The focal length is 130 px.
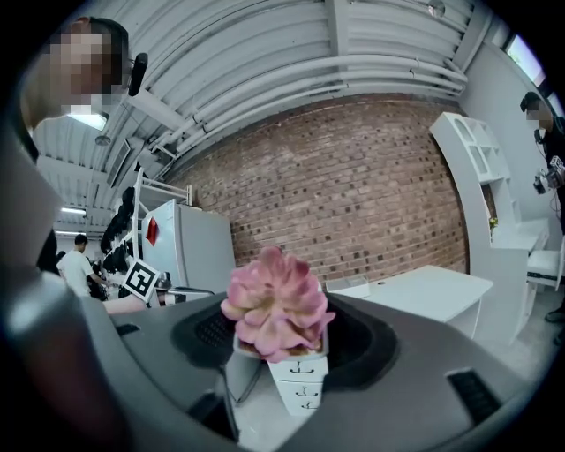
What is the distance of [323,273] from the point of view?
96.8 cm

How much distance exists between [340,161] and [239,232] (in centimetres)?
107.8

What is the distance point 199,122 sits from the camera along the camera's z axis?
1035mm

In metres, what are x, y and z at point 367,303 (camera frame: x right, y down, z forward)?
(0.051, 0.047, 0.066)

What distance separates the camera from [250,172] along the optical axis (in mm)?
1214

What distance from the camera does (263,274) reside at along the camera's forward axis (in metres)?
0.075

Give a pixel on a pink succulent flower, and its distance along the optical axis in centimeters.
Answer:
(275,305), 6.7 centimeters

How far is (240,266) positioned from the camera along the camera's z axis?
116.0 centimetres

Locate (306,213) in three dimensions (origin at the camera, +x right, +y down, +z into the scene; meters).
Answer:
(0.180, -0.106, 1.041)

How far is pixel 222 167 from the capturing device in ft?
4.322

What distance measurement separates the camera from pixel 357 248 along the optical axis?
0.917 metres

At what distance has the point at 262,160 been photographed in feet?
3.906

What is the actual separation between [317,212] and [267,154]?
738 millimetres

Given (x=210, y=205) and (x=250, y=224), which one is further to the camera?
(x=210, y=205)

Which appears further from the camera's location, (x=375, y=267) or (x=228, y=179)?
(x=228, y=179)

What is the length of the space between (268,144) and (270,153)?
0.381 feet

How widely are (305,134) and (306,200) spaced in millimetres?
667

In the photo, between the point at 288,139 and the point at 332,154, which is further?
the point at 288,139
